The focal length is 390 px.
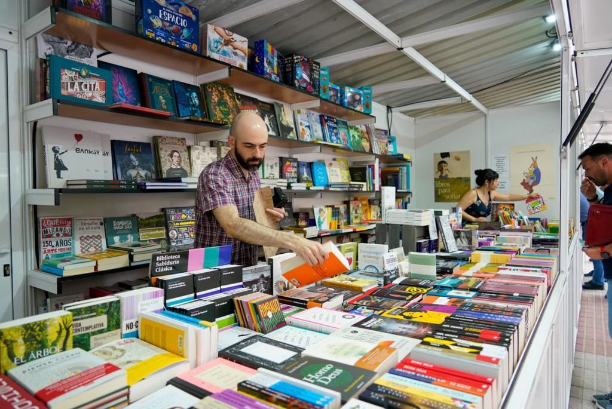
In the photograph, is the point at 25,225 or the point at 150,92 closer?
the point at 25,225

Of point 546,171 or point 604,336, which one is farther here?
point 546,171

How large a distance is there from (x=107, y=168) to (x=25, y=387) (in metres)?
2.03

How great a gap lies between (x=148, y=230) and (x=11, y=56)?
4.39ft

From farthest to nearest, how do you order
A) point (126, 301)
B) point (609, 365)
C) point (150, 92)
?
point (609, 365)
point (150, 92)
point (126, 301)

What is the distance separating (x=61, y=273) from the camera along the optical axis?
2.21 meters

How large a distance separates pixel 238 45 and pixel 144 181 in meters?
1.41

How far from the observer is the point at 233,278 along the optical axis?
1658mm

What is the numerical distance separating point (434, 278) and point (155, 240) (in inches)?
77.3

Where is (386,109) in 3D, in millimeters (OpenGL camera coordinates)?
(1320, 1561, -6445)

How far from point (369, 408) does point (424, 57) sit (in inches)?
173

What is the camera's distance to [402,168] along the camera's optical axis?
6172mm

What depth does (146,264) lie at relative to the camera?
2.62 metres

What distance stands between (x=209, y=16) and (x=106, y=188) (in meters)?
1.77

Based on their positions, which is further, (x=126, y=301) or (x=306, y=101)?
(x=306, y=101)

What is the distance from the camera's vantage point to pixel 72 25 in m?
2.29

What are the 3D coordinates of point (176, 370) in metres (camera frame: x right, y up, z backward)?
(-0.35, -0.44, -1.05)

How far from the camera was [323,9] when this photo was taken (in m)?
3.30

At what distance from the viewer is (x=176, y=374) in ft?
3.44

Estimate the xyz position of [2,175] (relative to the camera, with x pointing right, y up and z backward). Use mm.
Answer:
(-1771, 167, -2291)

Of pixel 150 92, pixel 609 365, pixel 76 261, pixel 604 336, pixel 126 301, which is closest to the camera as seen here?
pixel 126 301

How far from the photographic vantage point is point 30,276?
2365 mm

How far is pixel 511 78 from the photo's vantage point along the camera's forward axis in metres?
5.94
